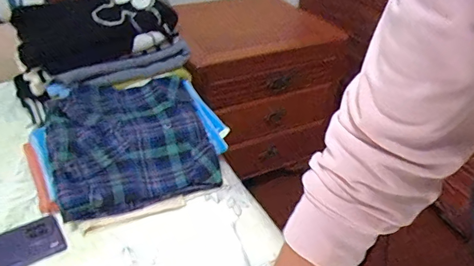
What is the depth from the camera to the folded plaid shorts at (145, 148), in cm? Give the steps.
Opposite edges: (53, 182), (216, 152)
Actual size across the view ≈ 29.1 cm
Size in pixels = √((216 - 53)² + (182 - 152)²) = 166 px
Focal length ≈ 410 px
Distance = focal length × actual size / size in pixels = 410 × 29.1 / 166 = 71.9 cm
